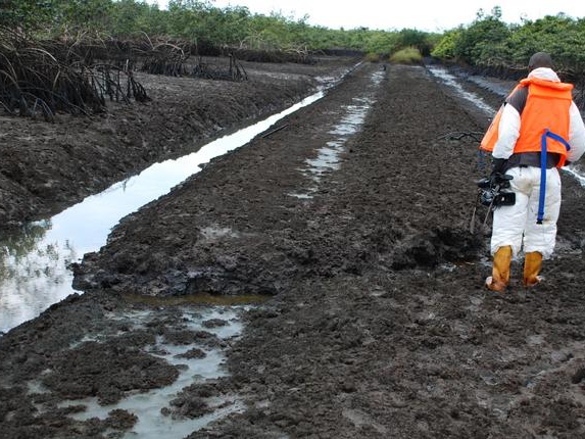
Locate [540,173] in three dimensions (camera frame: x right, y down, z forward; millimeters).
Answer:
(1920, -360, 5264)

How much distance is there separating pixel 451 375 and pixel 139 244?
3521 millimetres

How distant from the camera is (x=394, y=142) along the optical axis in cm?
1303

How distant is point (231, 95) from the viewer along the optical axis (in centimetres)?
1935

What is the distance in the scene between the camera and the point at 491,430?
3.42 meters

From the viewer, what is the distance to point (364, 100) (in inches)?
897

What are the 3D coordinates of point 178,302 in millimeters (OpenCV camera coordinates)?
(-926, 676, 5659)

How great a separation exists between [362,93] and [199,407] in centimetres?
2262

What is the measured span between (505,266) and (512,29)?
40093mm

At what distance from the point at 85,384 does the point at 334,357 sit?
148 centimetres

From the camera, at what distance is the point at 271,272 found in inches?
241

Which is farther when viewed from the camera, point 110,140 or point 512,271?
point 110,140

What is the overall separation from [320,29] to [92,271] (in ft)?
226

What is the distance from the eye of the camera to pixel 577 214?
8253 millimetres

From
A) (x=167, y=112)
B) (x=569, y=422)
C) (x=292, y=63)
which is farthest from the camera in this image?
(x=292, y=63)

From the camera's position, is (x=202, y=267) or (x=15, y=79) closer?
(x=202, y=267)

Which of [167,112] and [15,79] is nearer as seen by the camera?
[15,79]

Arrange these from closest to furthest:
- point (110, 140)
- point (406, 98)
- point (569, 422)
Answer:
point (569, 422)
point (110, 140)
point (406, 98)

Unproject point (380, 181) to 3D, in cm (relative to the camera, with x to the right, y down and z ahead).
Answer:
(119, -52, 935)

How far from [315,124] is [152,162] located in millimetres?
4886

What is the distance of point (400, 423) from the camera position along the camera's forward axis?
3.49 metres

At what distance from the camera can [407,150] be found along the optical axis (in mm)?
12137

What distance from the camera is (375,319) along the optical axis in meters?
4.90
